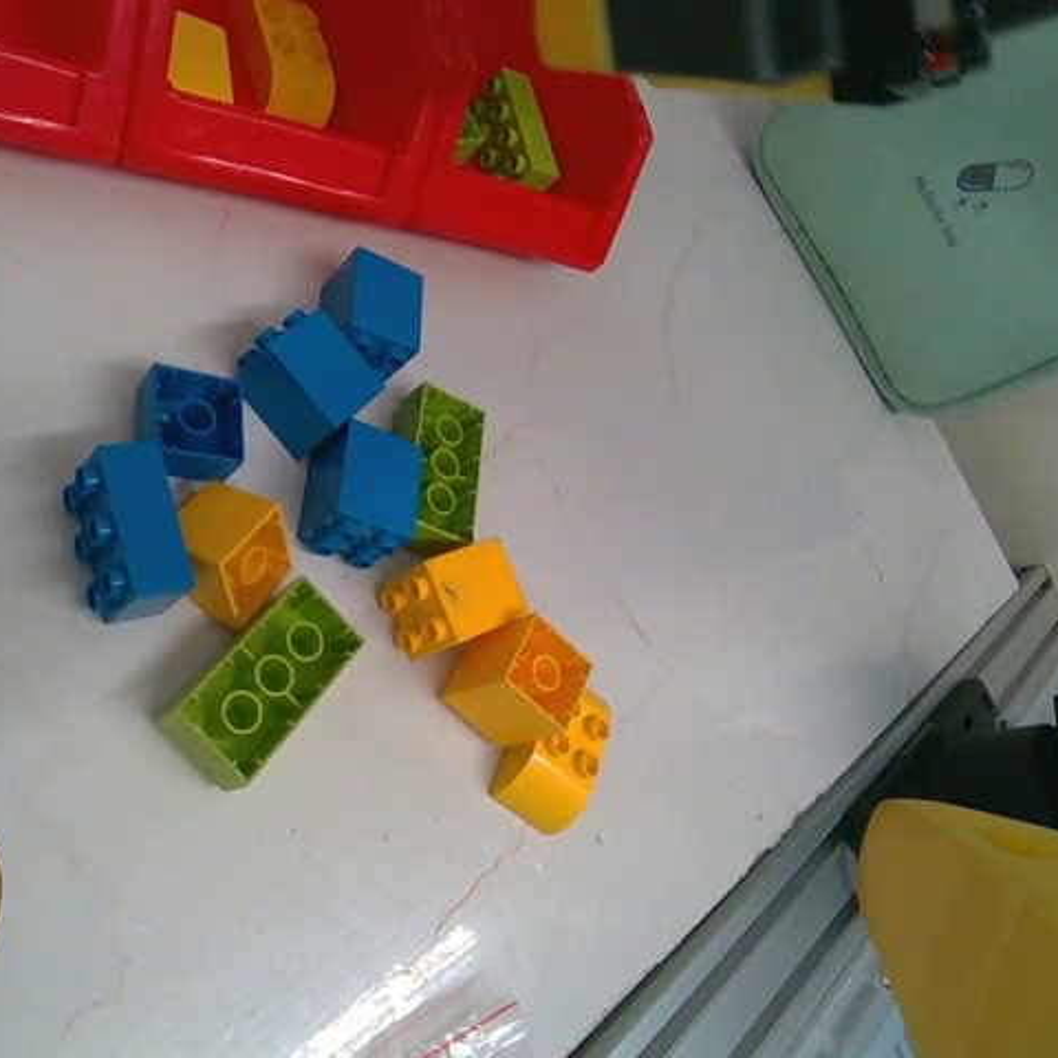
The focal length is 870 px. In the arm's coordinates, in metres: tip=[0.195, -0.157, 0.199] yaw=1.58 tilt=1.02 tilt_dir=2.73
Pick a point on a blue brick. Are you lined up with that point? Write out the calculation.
Blue brick: pixel (117, 497)
Where the gripper would land if it went straight down: (45, 904)
Gap right in the picture ≈ -0.005 m, ignoring height (the point only appears right of the landing spot because of the viewpoint)
Gap up in the picture ≈ 0.108 m
Picture right, in the arm's axes = (cos(yaw), sin(yaw)) = (cos(1.58), sin(1.58)) = (-0.009, 1.000)
Picture up, in the arm's axes = (-sin(yaw), cos(yaw)) = (-1.000, -0.009)
Move = gap right * picture right + gap up * picture up = -0.005 * (-0.009, 1.000) + 0.108 * (-1.000, -0.009) = (-0.108, -0.006) m
Goal = tip + move = (0.195, -0.157) + (-0.108, -0.006) = (0.087, -0.163) m
Length of the move = sqrt((-0.108)^2 + (-0.006)^2) = 0.108 m
Lined up (within 0.02 m)? 0.108 >= 0.02, so no
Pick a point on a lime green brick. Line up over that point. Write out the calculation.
Lime green brick: pixel (521, 155)
Where the gripper would land if it went straight down: (45, 904)
Gap right in the picture ≈ 0.156 m
Gap up in the picture ≈ 0.339 m
Picture right, in the arm's axes = (cos(yaw), sin(yaw)) = (cos(1.58), sin(1.58)) = (-0.009, 1.000)
Picture up, in the arm's axes = (-sin(yaw), cos(yaw)) = (-1.000, -0.009)
Move = gap right * picture right + gap up * picture up = 0.156 * (-0.009, 1.000) + 0.339 * (-1.000, -0.009) = (-0.340, 0.153) m
Goal = tip + move = (0.195, -0.157) + (-0.340, 0.153) = (-0.145, -0.004) m
Length of the move = sqrt((-0.340)^2 + 0.153^2) = 0.373 m
Already lined up (within 0.02 m)? 0.373 >= 0.02, so no
